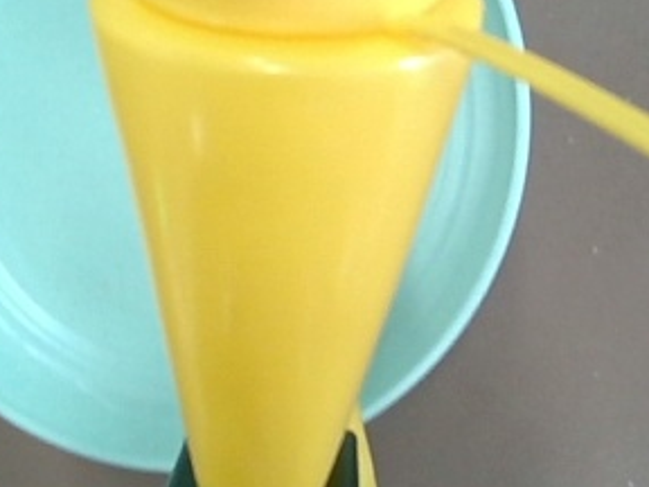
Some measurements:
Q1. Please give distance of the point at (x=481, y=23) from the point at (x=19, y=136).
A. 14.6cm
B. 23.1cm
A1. A.

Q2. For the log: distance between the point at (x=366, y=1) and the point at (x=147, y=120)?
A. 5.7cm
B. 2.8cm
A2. B.

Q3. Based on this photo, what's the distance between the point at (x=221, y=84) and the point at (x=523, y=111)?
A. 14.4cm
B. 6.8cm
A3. A.

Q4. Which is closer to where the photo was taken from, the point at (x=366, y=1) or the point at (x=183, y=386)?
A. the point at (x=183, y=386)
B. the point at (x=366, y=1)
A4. B.

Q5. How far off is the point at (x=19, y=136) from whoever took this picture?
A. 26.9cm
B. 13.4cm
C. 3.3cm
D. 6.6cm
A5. A.

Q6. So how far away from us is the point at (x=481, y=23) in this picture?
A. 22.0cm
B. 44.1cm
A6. A.

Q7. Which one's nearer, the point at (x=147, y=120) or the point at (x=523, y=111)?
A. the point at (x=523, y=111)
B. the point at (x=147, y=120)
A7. B.

